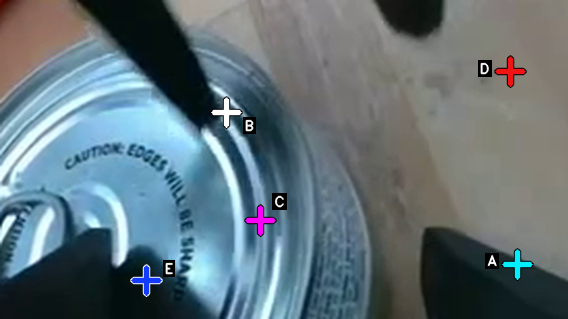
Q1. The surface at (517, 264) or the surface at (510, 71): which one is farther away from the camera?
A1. surface at (510, 71)

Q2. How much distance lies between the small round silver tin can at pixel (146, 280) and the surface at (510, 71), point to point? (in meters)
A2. 0.071

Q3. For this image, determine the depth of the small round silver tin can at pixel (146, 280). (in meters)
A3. 0.104

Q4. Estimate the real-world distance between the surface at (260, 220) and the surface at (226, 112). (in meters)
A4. 0.020

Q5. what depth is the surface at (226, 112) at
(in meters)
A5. 0.111

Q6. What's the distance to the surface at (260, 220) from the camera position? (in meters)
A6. 0.102

